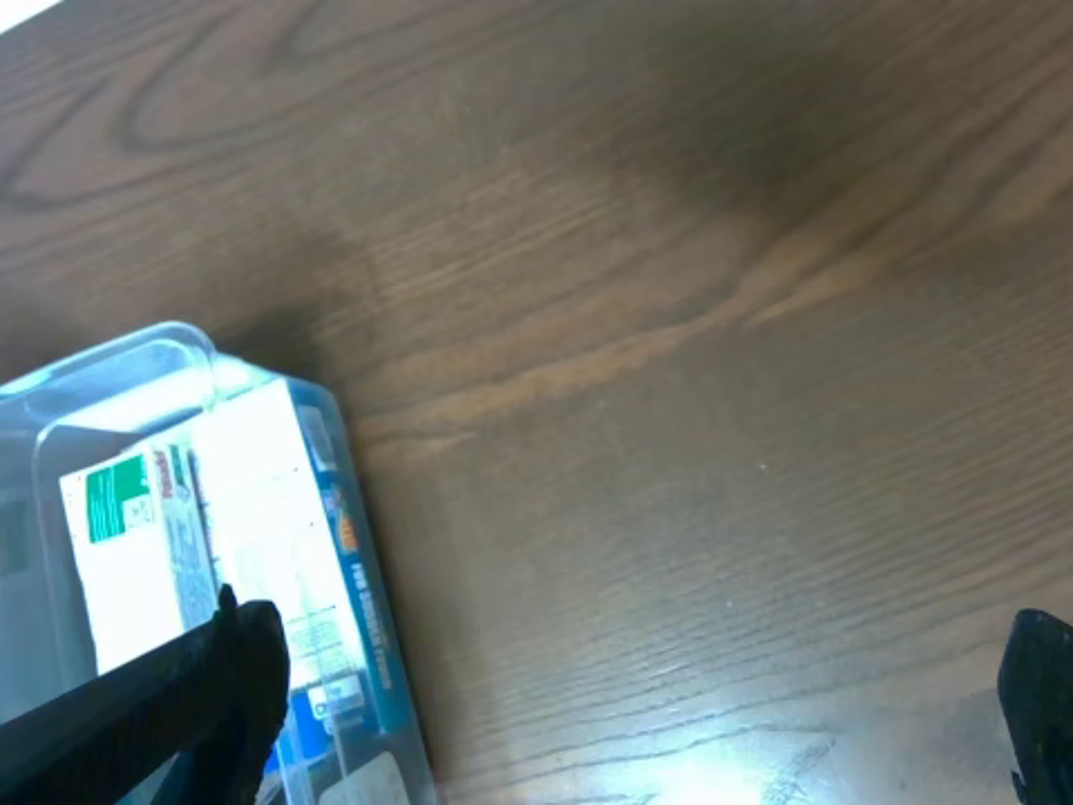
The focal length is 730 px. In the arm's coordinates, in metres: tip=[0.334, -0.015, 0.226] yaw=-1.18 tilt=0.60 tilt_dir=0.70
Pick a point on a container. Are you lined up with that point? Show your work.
Container: at (74, 412)
Where the gripper would land if lowered vertically: (751, 550)
Error right in the image ≈ -0.294 m
Error up in the image ≈ 0.058 m
Image right, in the arm's axes = (cos(yaw), sin(yaw)) = (cos(-1.18), sin(-1.18)) = (0.381, -0.925)
Image up, in the arm's axes = (-sin(yaw), cos(yaw)) = (0.925, 0.381)
Move = error right × image right + error up × image up = -0.294 × (0.381, -0.925) + 0.058 × (0.925, 0.381) = (-0.058, 0.294) m
Goal = tip + move = (0.334, -0.015) + (-0.058, 0.294) = (0.276, 0.279) m
Length of the move = √((-0.058)² + 0.294²) = 0.300 m
Lined up (within 0.02 m)? 0.300 ≥ 0.02, so no
